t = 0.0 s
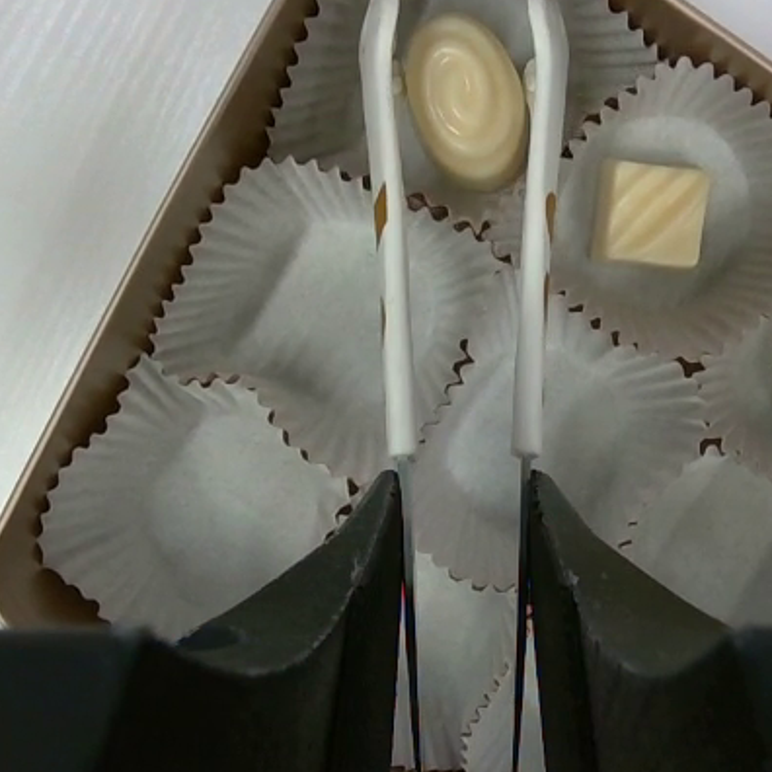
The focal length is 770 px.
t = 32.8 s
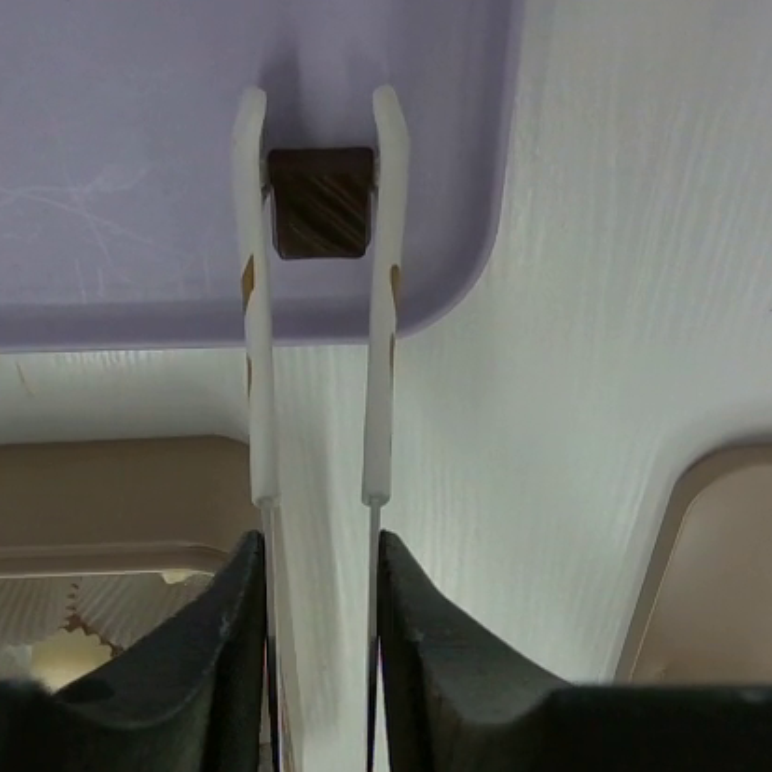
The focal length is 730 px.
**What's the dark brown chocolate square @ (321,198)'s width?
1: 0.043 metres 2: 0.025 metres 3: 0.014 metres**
2

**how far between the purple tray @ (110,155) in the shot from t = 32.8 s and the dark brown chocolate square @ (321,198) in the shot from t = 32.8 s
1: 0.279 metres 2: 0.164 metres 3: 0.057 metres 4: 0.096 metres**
3

